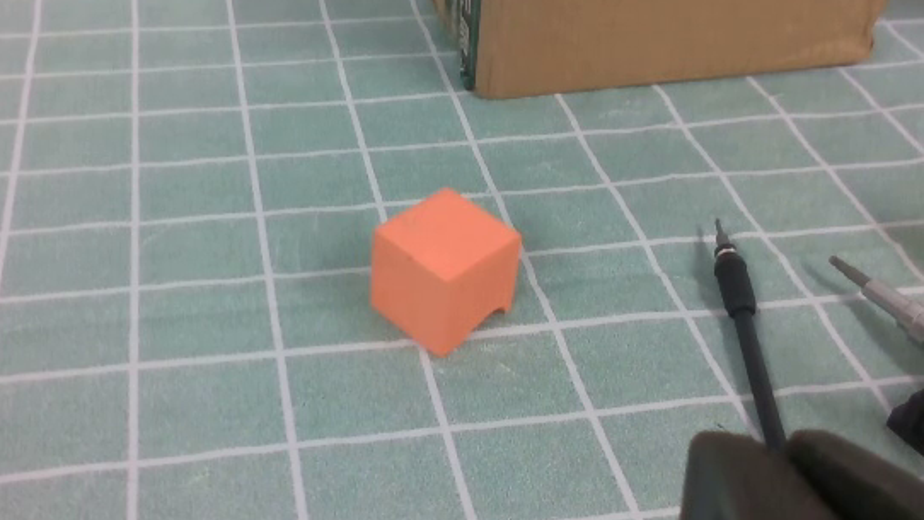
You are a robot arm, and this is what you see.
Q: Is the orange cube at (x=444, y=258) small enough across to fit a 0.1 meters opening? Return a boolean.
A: true
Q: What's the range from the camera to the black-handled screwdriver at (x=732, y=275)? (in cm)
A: 37.4
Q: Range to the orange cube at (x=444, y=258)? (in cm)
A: 33.3
